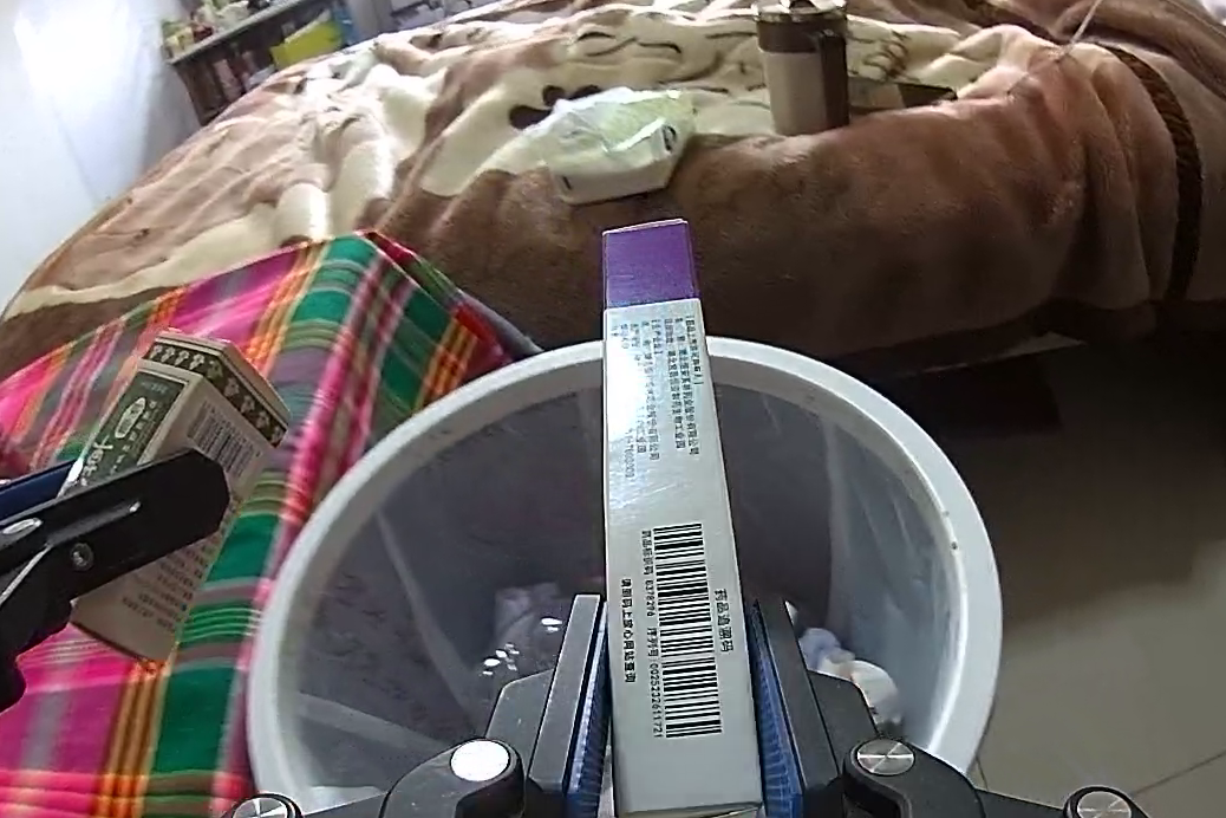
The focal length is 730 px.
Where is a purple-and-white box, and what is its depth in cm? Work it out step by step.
Pixel: (675, 557)
Endpoints: (605, 548), (735, 539)
Apparent size = √((735 − 605)² + (548 − 539)²) = 130 px
True size ≈ 2.1 cm
Distance = focal length × true size ÷ apparent size = 730 × 2.1 ÷ 130 = 11.8 cm
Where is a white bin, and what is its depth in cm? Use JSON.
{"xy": [970, 601], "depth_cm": 18.0}
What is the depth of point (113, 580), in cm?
11.2
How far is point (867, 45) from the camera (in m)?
0.688
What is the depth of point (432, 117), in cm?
78.2
